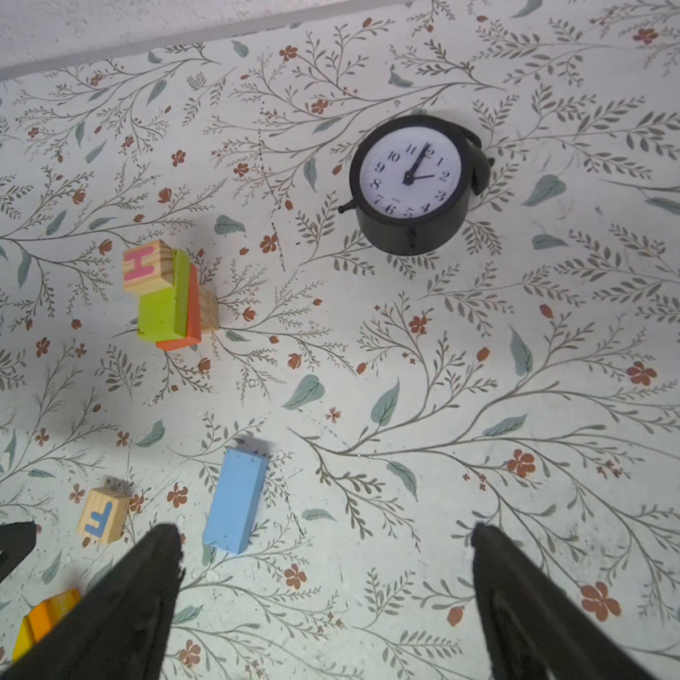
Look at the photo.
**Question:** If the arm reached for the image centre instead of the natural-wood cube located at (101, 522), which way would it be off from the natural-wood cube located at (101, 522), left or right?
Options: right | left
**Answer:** right

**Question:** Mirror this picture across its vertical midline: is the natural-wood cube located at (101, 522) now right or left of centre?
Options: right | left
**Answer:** right

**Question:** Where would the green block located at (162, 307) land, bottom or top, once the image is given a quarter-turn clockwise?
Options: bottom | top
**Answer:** top

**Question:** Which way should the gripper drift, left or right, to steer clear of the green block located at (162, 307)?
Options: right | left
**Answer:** right

